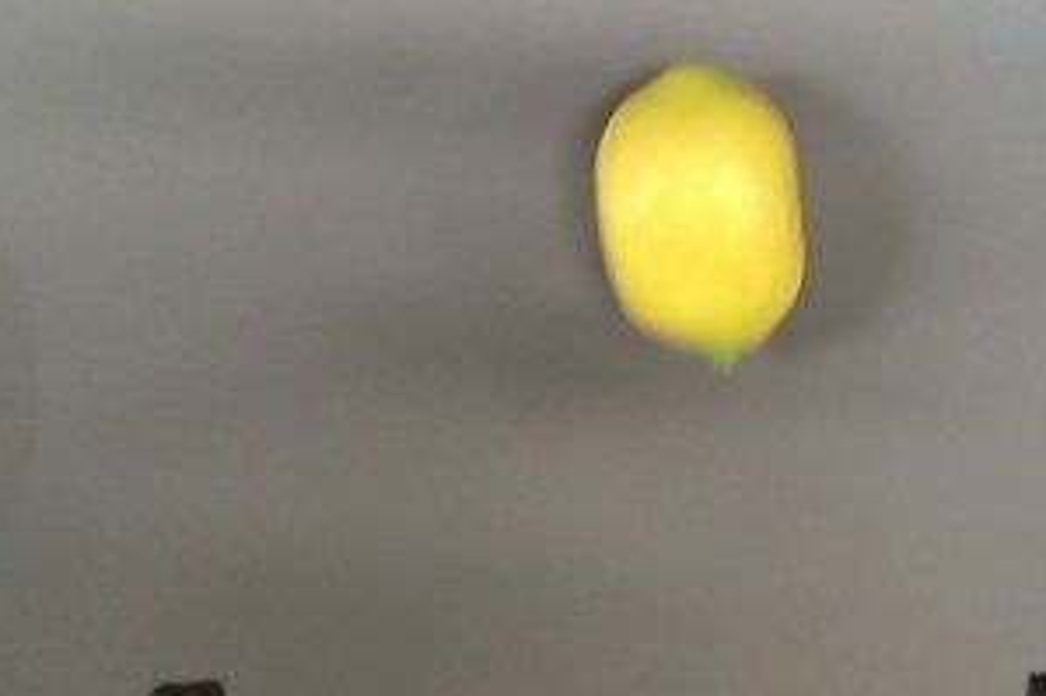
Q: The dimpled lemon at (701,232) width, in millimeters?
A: Width-wise, the dimpled lemon at (701,232) comes in at 57 millimeters.
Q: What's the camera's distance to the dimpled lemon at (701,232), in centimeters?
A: In this image, the depth of the dimpled lemon at (701,232) is roughly 37.3 centimeters.
